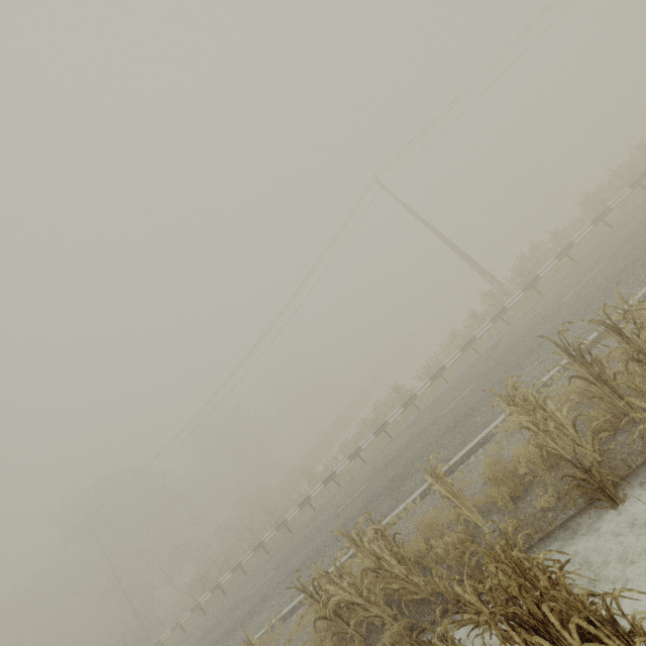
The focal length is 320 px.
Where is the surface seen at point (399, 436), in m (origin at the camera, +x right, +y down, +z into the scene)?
(3.56, 5.30, 15.09)

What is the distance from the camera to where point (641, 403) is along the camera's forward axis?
400 cm

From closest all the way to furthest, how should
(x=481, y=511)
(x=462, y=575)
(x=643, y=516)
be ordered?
(x=643, y=516), (x=462, y=575), (x=481, y=511)

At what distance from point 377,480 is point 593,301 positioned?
9291 mm

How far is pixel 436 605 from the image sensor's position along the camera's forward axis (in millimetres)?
5668

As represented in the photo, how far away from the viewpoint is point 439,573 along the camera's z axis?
600 centimetres

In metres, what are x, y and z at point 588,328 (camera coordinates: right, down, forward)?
(6.93, 0.14, 8.42)

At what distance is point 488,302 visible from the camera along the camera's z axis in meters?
17.0

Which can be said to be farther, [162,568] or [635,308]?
[162,568]

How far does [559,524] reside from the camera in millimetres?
5035

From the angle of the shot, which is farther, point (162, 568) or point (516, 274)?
point (162, 568)

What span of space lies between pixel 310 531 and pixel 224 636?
15.4ft

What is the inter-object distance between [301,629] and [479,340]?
1600 centimetres

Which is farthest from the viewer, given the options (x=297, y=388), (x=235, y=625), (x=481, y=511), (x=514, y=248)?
(x=297, y=388)

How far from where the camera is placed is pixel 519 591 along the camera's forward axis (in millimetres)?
3422

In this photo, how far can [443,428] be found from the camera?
11.0 metres

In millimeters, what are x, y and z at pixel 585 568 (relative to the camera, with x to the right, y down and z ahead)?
(3701, 3460, 4547)

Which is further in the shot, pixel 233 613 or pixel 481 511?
pixel 233 613

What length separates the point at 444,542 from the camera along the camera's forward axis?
6102mm
